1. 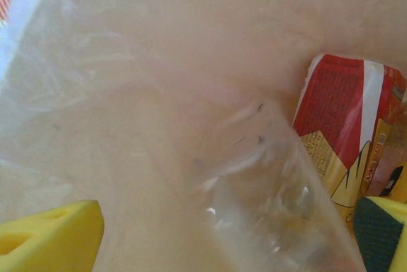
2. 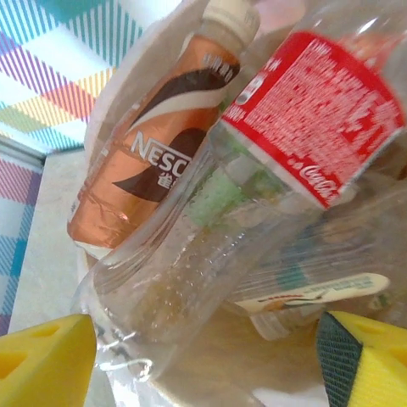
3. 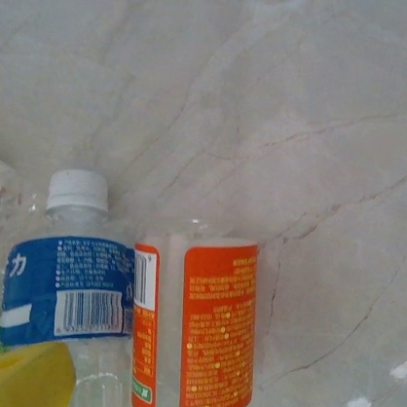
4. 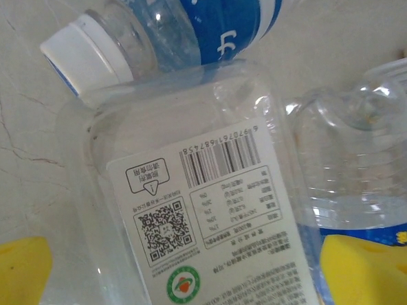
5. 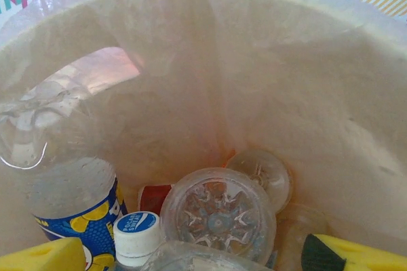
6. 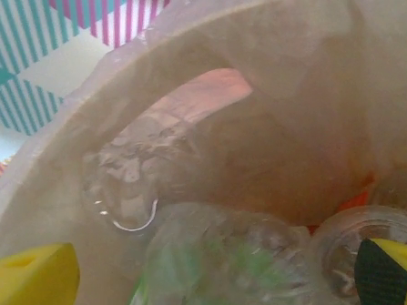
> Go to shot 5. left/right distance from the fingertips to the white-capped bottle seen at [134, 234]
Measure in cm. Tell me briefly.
About 3.4 centimeters left, I think.
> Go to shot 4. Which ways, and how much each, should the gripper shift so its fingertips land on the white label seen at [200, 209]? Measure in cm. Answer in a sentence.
Go 0.5 centimeters right, 1.2 centimeters up and 0.7 centimeters forward.
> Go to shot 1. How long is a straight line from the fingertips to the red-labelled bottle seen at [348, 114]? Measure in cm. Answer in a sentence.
I estimate 12.8 centimeters.
